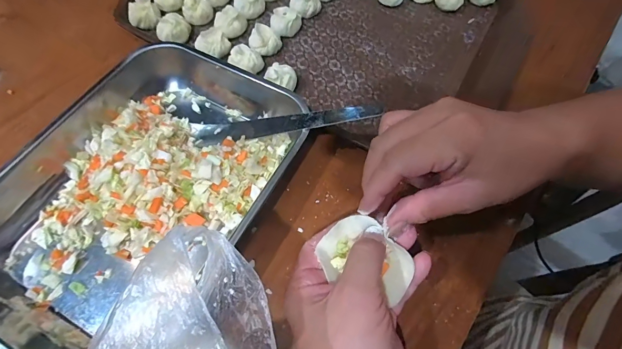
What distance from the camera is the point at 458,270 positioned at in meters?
0.25

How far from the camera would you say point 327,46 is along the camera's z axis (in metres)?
0.36

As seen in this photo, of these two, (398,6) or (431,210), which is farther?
(398,6)

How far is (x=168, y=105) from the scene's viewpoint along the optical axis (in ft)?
1.06

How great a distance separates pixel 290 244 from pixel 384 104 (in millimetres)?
166

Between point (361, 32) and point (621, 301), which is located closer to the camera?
point (621, 301)

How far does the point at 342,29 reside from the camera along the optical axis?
1.210 ft

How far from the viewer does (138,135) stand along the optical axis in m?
0.27

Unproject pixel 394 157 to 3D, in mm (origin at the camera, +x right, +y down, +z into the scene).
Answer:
(51, -10, 198)

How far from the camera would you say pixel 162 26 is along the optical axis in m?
0.34

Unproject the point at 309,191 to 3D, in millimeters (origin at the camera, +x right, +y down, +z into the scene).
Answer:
(-1, 15, 283)

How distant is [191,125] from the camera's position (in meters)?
0.31

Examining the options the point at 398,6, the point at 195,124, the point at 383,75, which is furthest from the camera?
the point at 398,6

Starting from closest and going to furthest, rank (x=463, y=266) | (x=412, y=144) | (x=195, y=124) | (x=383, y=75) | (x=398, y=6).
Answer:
(x=412, y=144), (x=463, y=266), (x=195, y=124), (x=383, y=75), (x=398, y=6)

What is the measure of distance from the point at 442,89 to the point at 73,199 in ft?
1.16

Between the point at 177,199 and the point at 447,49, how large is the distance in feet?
1.05

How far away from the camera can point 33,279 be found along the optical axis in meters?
0.24

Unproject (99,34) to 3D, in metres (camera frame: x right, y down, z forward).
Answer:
(-0.248, -0.164, 0.384)

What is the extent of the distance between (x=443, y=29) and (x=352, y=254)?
12.29 inches

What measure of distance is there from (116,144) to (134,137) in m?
0.01

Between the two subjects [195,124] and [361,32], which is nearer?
[195,124]

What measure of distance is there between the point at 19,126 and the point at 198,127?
18.4 cm

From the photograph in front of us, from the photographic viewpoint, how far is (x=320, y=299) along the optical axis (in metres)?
0.19
